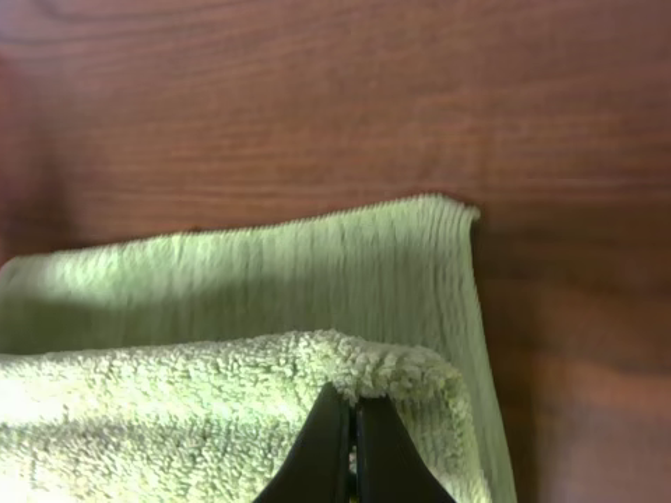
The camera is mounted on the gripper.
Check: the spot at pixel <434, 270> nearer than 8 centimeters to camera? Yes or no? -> no
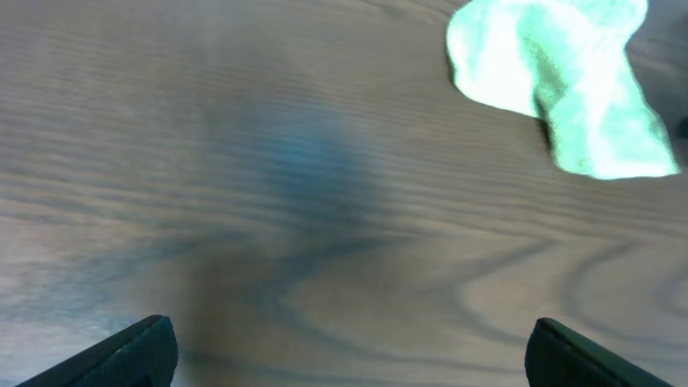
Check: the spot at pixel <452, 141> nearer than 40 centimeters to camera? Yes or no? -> yes
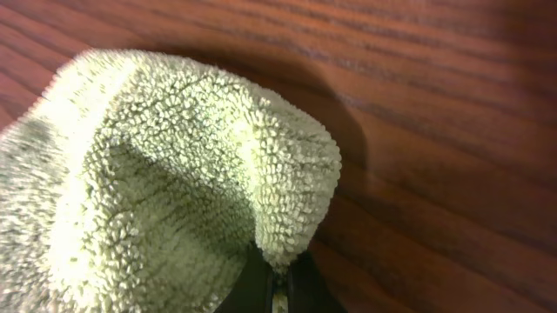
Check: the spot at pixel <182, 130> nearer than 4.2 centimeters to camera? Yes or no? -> no
